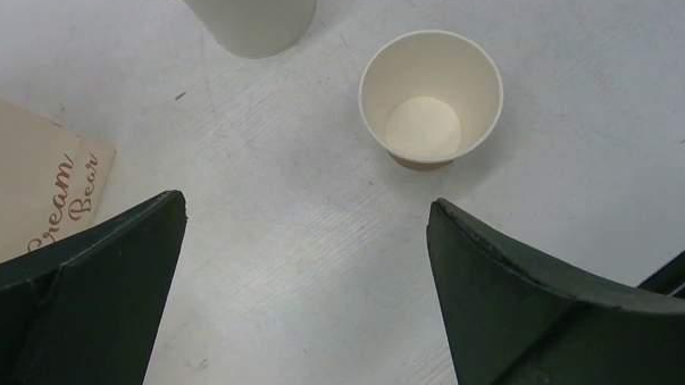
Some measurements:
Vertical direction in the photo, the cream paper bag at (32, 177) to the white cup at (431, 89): up.
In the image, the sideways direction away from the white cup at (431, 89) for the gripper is left.
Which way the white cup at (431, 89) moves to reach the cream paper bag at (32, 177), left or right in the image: left.
